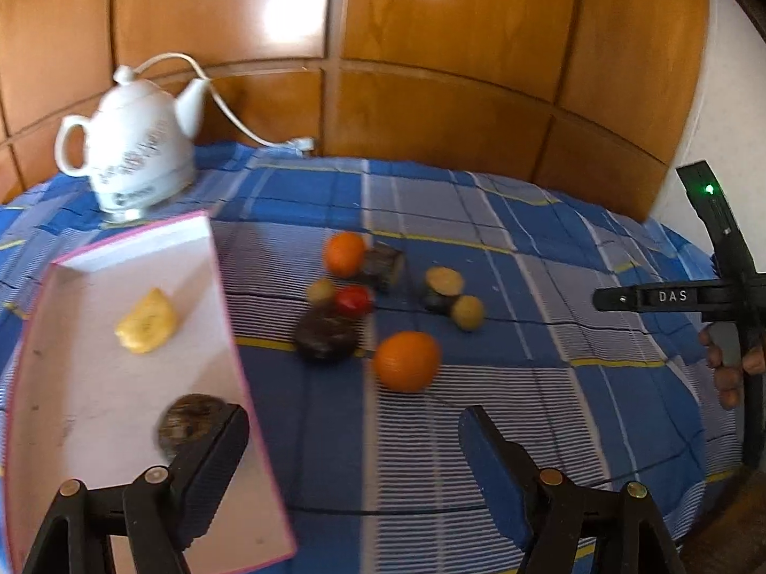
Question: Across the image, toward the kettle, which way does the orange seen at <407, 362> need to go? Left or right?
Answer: left

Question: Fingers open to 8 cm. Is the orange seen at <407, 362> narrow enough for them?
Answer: Yes.

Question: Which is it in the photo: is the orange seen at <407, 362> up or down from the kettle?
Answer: down

